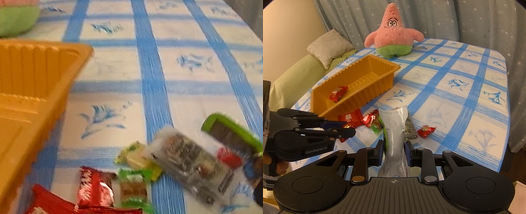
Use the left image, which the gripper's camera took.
**Question:** please estimate depth for pixel column 30, row 157
I need it in m. Roughly is fine. Return JSON.
**Answer:** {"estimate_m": 0.23}

**Question:** Could you check which is nearer to the camera, pixel column 10, row 115 or the checked tablecloth at pixel column 198, row 73? Return JSON.
**Answer:** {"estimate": "pixel column 10, row 115"}

**Question:** Check whether the distance from the camera to pixel column 33, row 3 exceeds 0.99 metres. Return JSON.
**Answer:** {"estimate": false}

